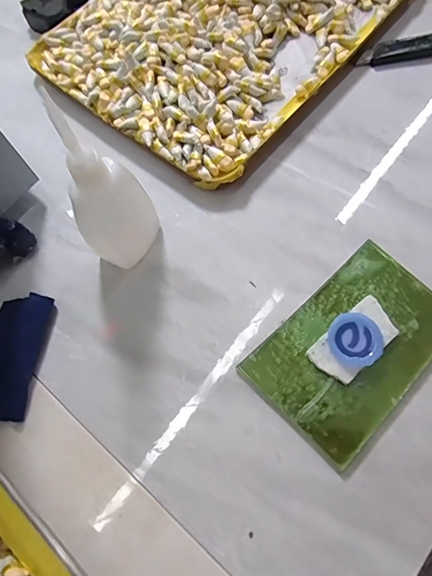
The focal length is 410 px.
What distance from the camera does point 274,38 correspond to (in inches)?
11.41

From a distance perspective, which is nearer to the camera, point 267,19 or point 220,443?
point 220,443

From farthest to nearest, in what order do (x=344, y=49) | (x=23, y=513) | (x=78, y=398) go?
(x=344, y=49) > (x=78, y=398) > (x=23, y=513)

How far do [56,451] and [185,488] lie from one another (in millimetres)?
70

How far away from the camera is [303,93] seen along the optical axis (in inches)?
10.77

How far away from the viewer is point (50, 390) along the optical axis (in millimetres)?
228

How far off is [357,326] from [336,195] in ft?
0.28

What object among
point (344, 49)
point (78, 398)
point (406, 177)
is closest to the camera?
point (78, 398)

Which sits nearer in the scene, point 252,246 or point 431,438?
point 431,438

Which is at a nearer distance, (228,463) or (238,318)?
(228,463)

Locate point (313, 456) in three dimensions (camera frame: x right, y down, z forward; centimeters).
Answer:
(4.8, 8.2, 20.5)

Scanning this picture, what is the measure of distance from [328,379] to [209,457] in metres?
0.07

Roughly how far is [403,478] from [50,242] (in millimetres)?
235

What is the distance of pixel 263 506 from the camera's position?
0.650ft

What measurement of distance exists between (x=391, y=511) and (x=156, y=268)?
0.17 meters

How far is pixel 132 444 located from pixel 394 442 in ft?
0.43

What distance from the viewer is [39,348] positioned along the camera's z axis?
236 millimetres

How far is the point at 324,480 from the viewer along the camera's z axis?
7.90 inches

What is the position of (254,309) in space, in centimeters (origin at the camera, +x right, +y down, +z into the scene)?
(2.2, 1.2, 23.2)

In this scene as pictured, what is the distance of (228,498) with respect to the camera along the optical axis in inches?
7.92

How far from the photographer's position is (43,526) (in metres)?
0.19

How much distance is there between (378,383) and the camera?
209mm

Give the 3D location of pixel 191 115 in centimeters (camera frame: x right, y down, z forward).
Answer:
(-1.6, -11.3, 26.0)
